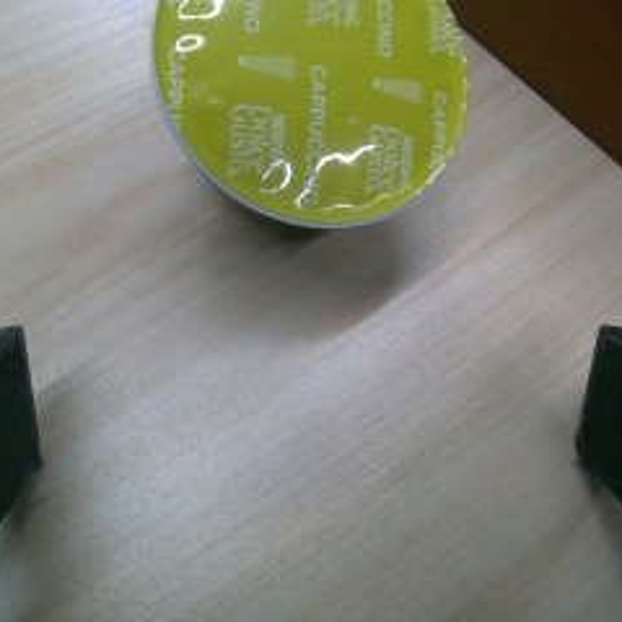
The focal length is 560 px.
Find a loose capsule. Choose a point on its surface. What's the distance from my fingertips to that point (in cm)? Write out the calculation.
Where the fingertips would meet: at (297, 348), depth ≈ 11.4 cm
Loose capsule: at (309, 110), depth ≈ 8.9 cm
Ahead = object depth - fingertip depth = 8.9 - 11.4 = -2.5 cm
Right of the fingertips ≈ 0.0 cm
Down from the fingertips ≈ -3.9 cm
Distance = √(ahead² + right² + down²) = √((-2.5)² + 0.0² + (-3.9)²) = 4.6 cm
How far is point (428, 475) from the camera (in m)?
0.10
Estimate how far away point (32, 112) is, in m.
0.14
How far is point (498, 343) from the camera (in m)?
0.11
